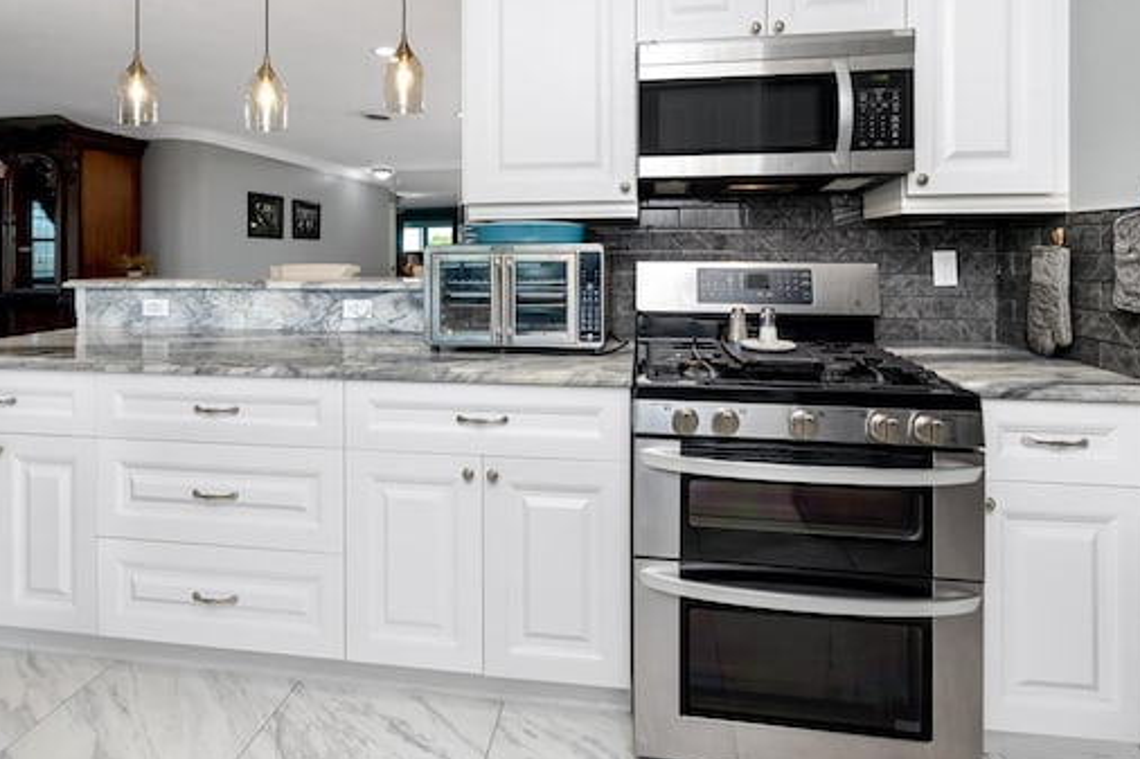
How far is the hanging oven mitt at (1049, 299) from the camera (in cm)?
199.9
